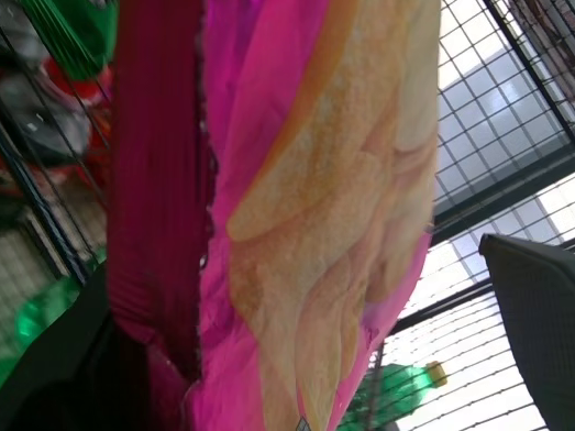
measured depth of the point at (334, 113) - 6.7 cm.
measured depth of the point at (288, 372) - 7.5 cm.
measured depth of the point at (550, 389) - 7.6 cm.
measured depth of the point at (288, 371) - 7.5 cm.
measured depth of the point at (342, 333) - 9.8 cm.
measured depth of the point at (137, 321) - 5.7 cm.
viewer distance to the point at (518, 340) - 8.9 cm.
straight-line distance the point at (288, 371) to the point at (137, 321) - 2.9 cm.
